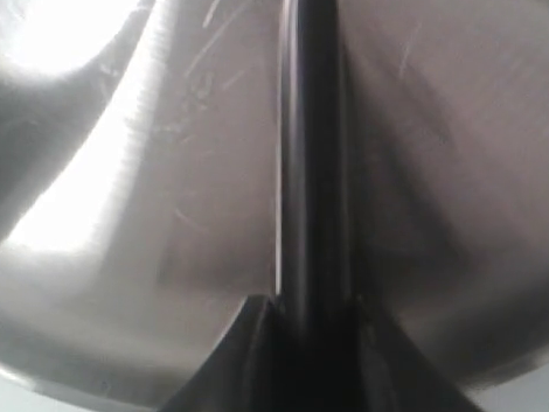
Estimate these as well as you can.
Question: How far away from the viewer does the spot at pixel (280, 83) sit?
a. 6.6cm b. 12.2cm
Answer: b

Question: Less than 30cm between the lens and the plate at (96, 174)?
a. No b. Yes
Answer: b

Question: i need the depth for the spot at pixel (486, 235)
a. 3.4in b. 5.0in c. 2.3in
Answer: b

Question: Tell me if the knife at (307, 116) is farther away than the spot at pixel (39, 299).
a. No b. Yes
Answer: a

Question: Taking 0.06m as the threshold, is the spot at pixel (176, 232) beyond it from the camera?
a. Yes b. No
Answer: a

